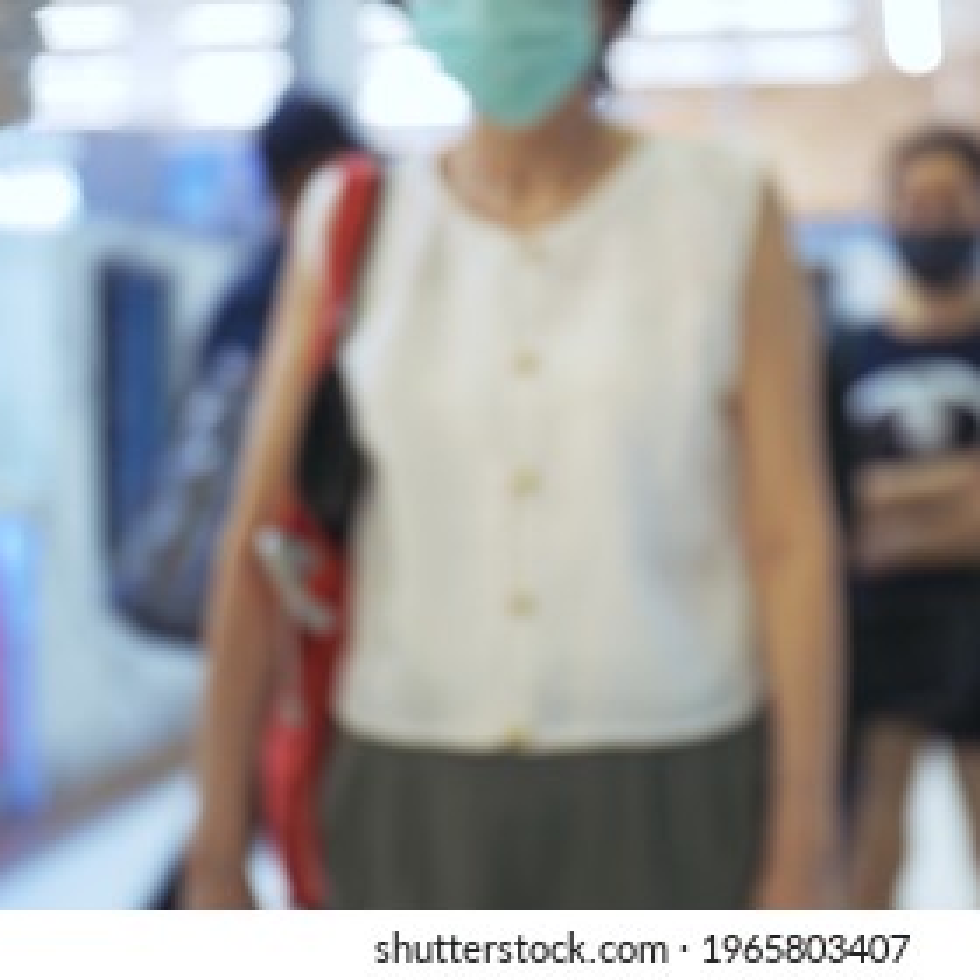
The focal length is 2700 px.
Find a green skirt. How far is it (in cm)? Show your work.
Position in the image: (544, 827)
Edge pixels: (323, 831), (761, 820)
Apparent size = sqrt((761 - 323)^2 + (831 - 820)^2) = 438 px
Actual size ≈ 45.9 cm
Distance from the camera = focal length * actual size / apparent size = 2700 * 45.9 / 438 = 282.9 cm
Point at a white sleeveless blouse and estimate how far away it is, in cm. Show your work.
Position in the image: (554, 463)
Edge pixels: (526, 750), (631, 148)
Apparent size = sqrt((631 - 526)^2 + (750 - 148)^2) = 611 px
Actual size ≈ 63.3 cm
Distance from the camera = focal length * actual size / apparent size = 2700 * 63.3 / 611 = 279.7 cm
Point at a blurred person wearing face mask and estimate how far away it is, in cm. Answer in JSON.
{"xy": [950, 530], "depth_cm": 403.9}
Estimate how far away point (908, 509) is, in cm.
404.8
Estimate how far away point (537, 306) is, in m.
2.80
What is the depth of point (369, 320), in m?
2.81
